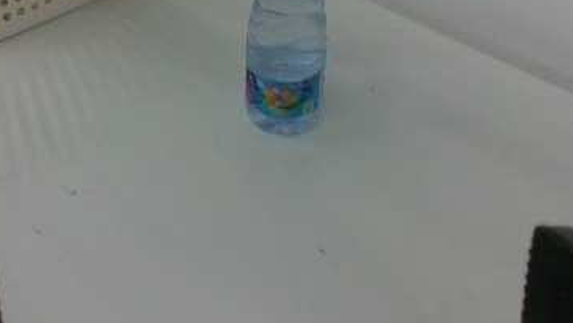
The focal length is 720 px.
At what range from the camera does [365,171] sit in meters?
0.586

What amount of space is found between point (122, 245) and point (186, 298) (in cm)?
6.6

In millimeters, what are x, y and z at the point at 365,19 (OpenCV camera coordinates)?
(82, -147, 751)

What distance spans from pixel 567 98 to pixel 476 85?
80 millimetres

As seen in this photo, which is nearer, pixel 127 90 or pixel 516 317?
pixel 516 317

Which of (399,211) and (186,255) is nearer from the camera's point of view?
(186,255)

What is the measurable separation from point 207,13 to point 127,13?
0.276ft

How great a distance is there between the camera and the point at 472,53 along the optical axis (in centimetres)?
72.3

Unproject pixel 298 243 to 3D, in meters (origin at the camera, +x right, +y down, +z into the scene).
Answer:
(0.008, 0.059, 0.526)

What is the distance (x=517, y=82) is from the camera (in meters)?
0.694

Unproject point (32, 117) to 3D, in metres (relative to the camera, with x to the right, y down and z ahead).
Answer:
(-0.220, -0.038, 0.613)

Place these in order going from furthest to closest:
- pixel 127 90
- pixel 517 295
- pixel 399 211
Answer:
pixel 127 90 > pixel 399 211 > pixel 517 295

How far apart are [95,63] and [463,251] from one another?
372 mm

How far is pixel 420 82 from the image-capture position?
26.79 inches

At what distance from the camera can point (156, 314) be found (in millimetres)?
476

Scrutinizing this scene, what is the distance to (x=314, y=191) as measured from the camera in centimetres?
56.4

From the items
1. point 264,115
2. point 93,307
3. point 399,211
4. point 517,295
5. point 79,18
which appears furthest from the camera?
point 79,18

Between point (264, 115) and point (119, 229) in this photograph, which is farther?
point (264, 115)

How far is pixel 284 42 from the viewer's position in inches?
21.67

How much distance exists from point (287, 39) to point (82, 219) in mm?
206

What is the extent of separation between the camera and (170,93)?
2.115 feet

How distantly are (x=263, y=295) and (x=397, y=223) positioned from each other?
0.121 m

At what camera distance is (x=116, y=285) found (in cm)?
49.1
